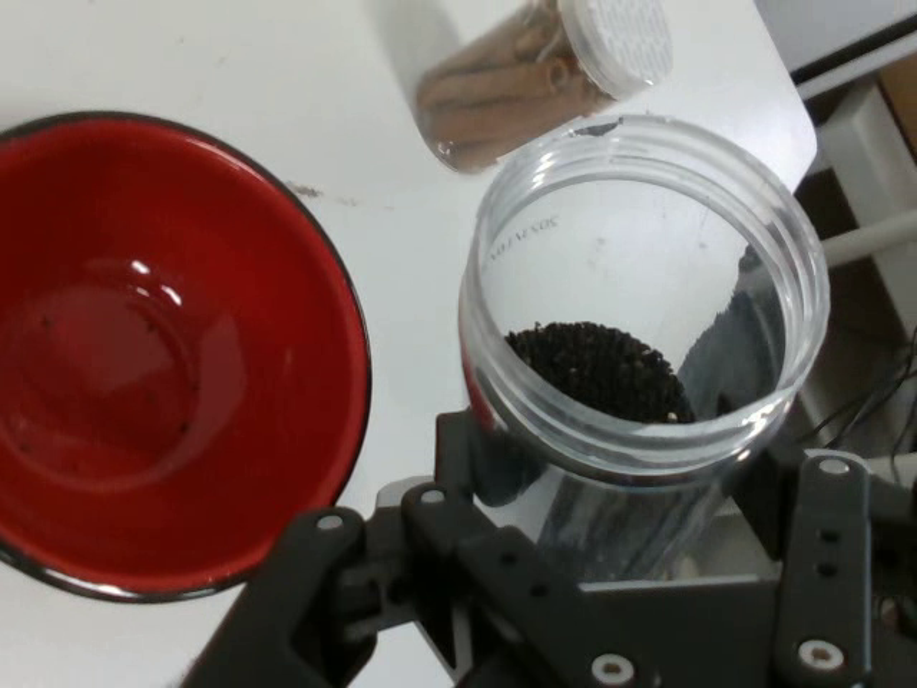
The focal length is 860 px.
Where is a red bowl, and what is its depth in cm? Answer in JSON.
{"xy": [142, 360], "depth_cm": 32.2}
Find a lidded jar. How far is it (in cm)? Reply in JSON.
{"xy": [502, 99], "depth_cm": 42.2}
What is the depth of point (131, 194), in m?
0.300
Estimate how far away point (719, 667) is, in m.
0.101
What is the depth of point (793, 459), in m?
0.158
